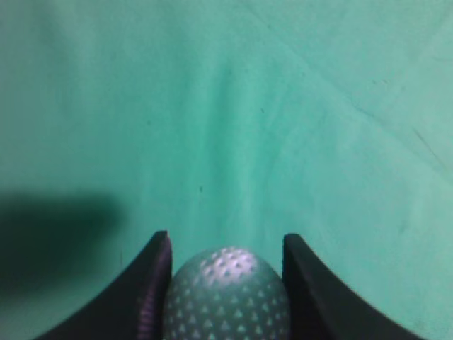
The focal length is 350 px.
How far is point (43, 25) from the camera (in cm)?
23.0
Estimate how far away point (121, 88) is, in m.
0.230
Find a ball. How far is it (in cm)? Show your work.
Pixel: (225, 295)
Endpoints: (166, 293), (285, 293)
Apparent span = 285 - 166 = 119 px
Physical span: about 3.4 cm
Distance from the camera = focal length * physical span / apparent span = 350 * 3.4 / 119 = 10.0 cm
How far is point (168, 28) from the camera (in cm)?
22.6
